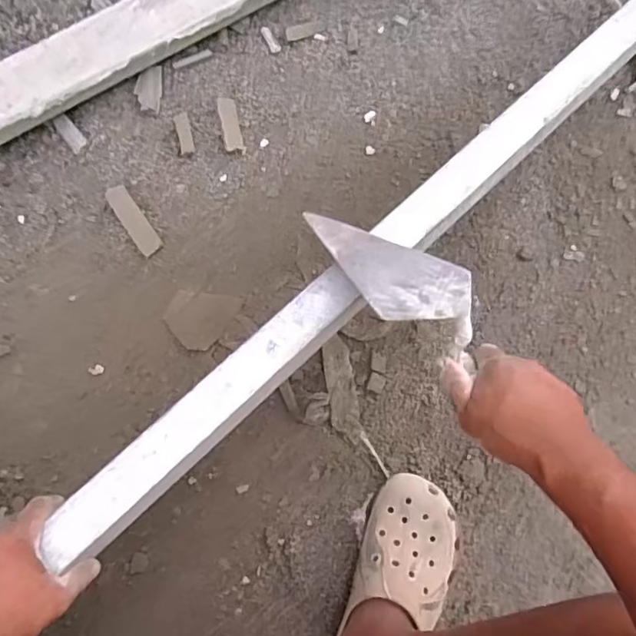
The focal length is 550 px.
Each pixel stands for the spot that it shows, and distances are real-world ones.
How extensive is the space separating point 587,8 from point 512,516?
2.732ft

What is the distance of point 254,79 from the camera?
0.84 m

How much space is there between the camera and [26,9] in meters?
0.80

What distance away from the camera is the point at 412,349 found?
0.77 metres

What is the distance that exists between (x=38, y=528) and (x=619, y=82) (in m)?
1.00

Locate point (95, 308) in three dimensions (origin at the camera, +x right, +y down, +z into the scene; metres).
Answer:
(-0.300, -0.013, 0.745)

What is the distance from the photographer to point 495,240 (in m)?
0.81

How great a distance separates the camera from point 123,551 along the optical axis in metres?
0.68

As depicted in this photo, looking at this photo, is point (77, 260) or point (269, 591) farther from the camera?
point (77, 260)

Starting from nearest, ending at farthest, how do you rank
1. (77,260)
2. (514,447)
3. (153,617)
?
(514,447) < (153,617) < (77,260)

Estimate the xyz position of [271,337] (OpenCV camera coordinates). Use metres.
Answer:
(-0.043, 0.018, 0.514)

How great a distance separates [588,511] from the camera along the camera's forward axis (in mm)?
356

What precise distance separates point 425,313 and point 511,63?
2.103ft

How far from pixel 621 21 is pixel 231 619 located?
2.821 ft

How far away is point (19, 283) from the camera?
76.4 cm

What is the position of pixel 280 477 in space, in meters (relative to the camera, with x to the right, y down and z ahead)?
(-0.048, 0.207, 0.718)

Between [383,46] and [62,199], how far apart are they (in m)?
0.55

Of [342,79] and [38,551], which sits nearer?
[38,551]

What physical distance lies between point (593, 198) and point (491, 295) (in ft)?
0.73

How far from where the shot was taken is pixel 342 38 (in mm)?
870

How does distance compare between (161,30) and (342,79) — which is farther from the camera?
(342,79)

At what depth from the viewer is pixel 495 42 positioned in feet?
2.98

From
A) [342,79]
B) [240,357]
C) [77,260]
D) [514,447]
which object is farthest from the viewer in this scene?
[342,79]
